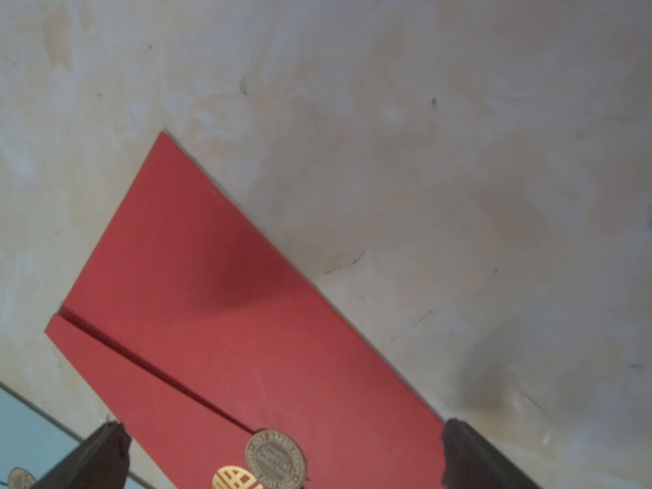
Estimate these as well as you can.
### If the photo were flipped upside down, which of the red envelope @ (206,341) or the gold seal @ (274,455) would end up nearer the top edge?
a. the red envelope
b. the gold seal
b

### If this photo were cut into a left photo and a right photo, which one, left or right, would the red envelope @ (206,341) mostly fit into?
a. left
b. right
a

